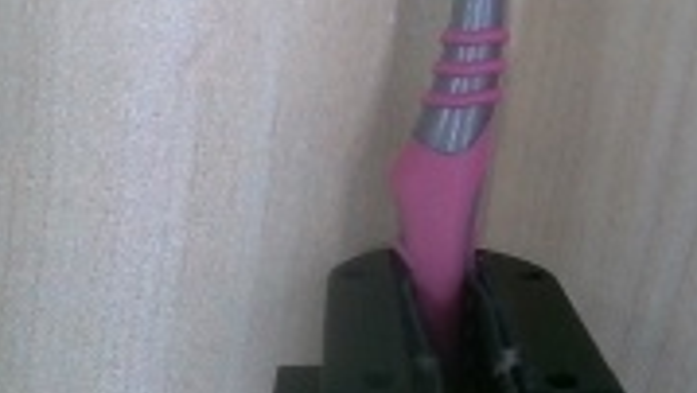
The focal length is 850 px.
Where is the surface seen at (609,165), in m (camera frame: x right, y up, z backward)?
(0.034, 0.004, -0.112)

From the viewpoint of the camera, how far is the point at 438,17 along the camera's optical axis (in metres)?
0.111

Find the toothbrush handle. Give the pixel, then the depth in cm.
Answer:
(445, 184), 8.9 cm

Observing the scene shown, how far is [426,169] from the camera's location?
0.301 feet

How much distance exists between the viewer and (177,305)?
11.1 cm

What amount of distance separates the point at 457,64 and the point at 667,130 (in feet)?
0.118

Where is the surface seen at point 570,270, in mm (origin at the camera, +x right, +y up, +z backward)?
(30, -10, -112)

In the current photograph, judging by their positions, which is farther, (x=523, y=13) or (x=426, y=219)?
(x=523, y=13)

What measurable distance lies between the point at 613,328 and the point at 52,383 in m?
0.076

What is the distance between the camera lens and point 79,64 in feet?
0.360

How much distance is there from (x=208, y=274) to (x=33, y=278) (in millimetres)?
23

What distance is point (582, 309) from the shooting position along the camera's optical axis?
0.113 meters

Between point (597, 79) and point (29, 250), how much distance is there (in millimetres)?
77

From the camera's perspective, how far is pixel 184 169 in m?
0.111

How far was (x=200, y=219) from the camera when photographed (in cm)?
11.1

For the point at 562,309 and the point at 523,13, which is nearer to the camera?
the point at 562,309

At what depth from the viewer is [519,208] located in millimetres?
108
